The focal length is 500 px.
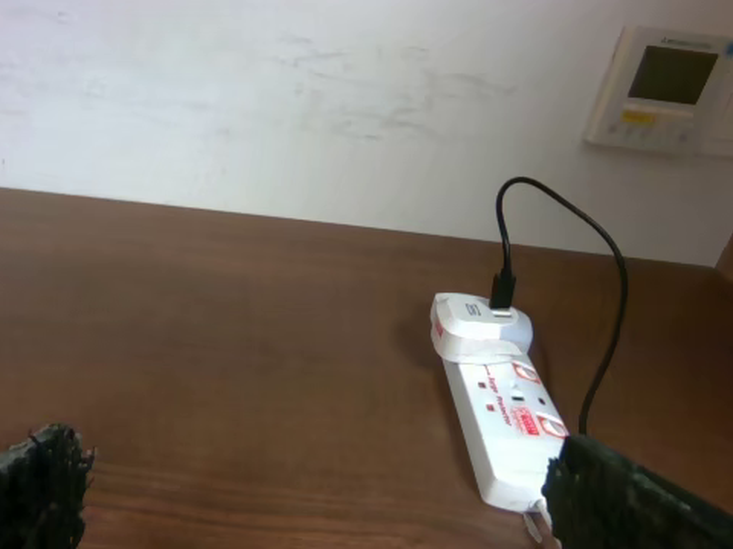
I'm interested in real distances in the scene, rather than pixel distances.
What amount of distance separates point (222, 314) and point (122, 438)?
14.5 cm

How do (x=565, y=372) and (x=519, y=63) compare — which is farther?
(x=519, y=63)

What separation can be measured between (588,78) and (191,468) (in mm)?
560

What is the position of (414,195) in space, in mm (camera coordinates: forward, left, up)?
(622, -58, 97)

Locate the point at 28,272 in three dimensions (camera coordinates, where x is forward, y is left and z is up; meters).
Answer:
(0.418, 0.304, 0.002)

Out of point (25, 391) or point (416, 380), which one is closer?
point (25, 391)

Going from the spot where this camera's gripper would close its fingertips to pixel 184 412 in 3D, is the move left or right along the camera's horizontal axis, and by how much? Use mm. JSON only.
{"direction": "left", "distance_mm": 110}

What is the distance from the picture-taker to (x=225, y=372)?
1.154ft

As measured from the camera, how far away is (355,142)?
1.927 ft

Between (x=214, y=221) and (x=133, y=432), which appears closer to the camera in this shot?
(x=133, y=432)

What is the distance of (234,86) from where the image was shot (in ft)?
1.81

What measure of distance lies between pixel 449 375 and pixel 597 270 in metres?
0.34

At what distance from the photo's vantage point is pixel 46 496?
0.08 metres

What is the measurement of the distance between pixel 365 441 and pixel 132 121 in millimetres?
470

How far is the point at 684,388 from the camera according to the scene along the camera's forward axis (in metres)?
0.43

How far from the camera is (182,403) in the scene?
31.8 centimetres

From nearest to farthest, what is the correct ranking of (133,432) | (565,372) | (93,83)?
(133,432)
(565,372)
(93,83)

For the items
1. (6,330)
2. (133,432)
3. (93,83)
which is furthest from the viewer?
(93,83)

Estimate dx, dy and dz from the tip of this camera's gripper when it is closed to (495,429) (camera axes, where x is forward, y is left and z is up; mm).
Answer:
(220, -88, -61)

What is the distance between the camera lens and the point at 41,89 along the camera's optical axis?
21.19 inches

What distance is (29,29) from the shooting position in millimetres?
509

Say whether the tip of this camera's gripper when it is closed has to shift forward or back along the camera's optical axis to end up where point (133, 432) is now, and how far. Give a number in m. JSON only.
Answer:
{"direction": "forward", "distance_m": 0.197}

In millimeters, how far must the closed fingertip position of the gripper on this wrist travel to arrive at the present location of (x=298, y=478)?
213

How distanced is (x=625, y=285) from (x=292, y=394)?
1.296 ft

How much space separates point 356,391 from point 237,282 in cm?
17.1

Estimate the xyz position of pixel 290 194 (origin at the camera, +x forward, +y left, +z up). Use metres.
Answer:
(0.613, 0.095, 0.100)

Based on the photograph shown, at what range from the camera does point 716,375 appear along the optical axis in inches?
18.03
